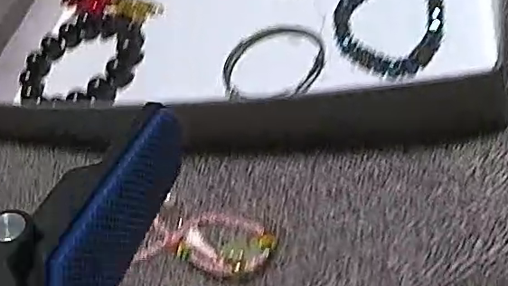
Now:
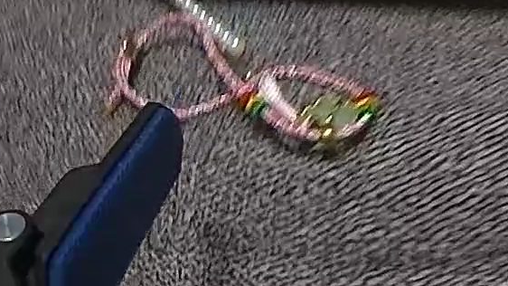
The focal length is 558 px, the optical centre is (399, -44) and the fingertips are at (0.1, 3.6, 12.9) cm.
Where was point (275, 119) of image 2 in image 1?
[200, 260]
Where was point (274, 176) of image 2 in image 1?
out of view
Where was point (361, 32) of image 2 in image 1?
[262, 179]
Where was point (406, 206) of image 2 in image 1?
out of view
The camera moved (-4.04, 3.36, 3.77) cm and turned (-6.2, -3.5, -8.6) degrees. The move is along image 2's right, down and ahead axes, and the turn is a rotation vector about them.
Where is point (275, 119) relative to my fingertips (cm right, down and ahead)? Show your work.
Same point in image 1: (200, 260)
Lens distortion: too large to triangulate
Depth by eye ≈ 15.2 cm
Right of the camera ≈ -3.5 cm
Down from the camera ≈ 4.7 cm
From the fingertips = (right, down, depth) - fingertips = (-3.5, 4.7, 15.2) - (0.1, 3.6, 12.9) = (-3.6, 1.1, 2.3) cm
Is that point where the fingertips would close? no
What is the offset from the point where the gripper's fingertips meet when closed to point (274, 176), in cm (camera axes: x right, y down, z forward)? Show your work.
Same point in image 1: out of view, so can't triangulate
Depth by eye ≈ 14.5 cm
Right of the camera ≈ -3.5 cm
Down from the camera ≈ 6.2 cm
From the fingertips = (right, down, depth) - fingertips = (-3.5, 6.2, 14.5) - (0.1, 3.6, 12.9) = (-3.6, 2.6, 1.6) cm
Is that point where the fingertips would close? no
